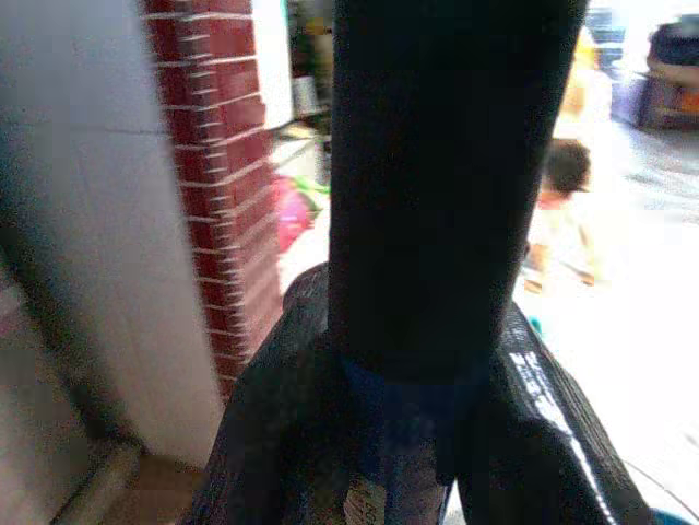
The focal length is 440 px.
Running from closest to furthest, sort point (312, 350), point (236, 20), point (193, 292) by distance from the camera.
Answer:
point (312, 350)
point (236, 20)
point (193, 292)

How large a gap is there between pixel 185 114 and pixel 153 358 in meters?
0.474

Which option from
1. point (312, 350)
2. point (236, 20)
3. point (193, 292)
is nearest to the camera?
point (312, 350)

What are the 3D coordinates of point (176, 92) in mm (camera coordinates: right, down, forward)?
(-201, -189, 518)

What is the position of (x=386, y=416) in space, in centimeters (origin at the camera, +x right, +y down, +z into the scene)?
(0.5, 2.3, 6.2)

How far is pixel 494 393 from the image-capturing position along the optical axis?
0.059 m

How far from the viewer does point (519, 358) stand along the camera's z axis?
0.201 ft

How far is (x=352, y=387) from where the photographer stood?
0.205 feet

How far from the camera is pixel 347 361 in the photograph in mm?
62

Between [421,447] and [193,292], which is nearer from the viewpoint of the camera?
[421,447]

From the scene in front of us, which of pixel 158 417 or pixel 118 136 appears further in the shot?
pixel 158 417

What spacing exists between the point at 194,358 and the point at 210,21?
0.517 m

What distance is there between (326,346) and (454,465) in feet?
0.093

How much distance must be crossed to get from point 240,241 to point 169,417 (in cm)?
45.5

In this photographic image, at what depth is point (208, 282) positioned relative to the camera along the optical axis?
650mm

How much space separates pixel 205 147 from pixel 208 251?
0.149 m

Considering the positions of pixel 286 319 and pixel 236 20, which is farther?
pixel 236 20

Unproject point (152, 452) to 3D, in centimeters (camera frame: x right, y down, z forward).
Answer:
(-42.4, 42.7, 95.7)

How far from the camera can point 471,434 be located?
64 millimetres

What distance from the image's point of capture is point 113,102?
1.839 ft

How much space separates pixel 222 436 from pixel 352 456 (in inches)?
0.82

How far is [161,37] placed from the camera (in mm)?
494

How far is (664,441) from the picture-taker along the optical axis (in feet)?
3.188
